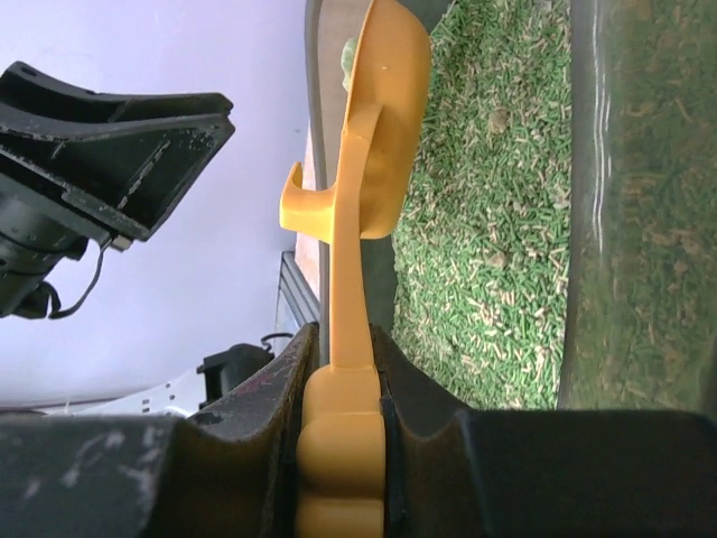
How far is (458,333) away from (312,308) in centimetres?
40.0

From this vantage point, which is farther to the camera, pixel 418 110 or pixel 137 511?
pixel 418 110

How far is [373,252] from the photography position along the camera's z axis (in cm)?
33.8

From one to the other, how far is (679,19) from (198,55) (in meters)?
0.60

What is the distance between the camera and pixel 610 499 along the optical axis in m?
0.03

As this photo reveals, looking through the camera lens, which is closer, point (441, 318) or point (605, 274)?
point (605, 274)

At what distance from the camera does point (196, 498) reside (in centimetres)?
4.4

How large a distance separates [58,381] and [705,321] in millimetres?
892

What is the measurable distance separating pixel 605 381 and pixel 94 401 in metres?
0.86

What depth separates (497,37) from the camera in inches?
10.13

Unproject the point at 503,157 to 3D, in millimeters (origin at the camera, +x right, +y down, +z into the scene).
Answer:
(77, -61, 231)

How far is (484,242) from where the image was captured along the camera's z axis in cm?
21.6

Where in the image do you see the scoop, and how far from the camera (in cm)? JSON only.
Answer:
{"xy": [380, 123], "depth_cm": 16.6}

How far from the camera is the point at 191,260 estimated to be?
2.414 feet

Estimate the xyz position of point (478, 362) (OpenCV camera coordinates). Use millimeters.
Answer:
(68, 51, 248)

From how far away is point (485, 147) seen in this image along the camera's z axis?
253mm

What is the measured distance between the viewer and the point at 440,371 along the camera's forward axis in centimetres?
30.0

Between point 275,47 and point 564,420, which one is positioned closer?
point 564,420
